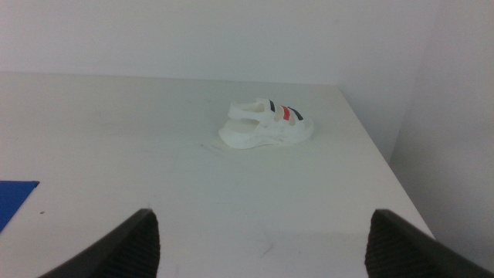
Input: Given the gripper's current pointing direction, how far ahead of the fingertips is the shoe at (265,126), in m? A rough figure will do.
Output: ~0.33 metres
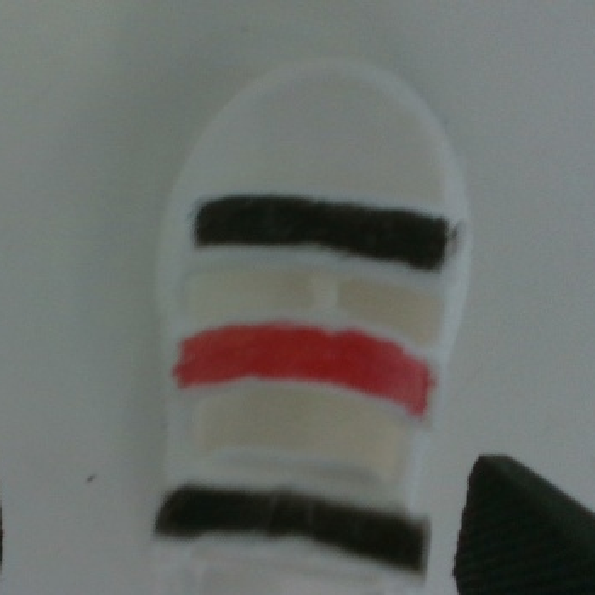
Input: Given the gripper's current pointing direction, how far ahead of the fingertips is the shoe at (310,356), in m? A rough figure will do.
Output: ~0.01 metres
